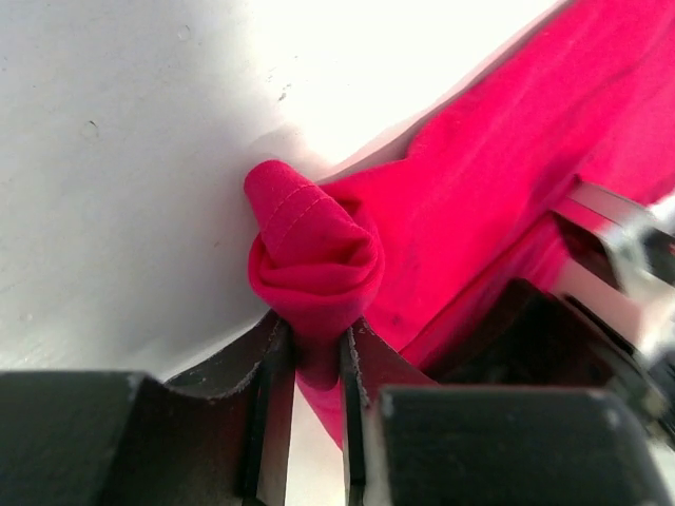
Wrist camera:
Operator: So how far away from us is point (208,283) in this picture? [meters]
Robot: Approx. 0.127 m.
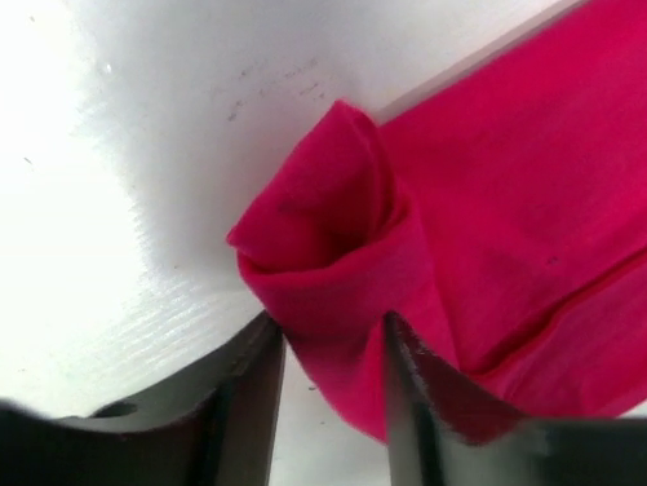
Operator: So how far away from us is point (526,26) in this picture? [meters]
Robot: Approx. 0.139 m.
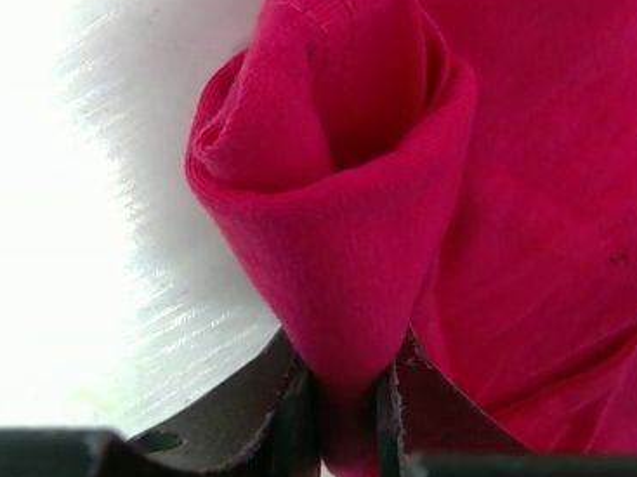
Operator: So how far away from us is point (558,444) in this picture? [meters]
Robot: Approx. 0.190 m.
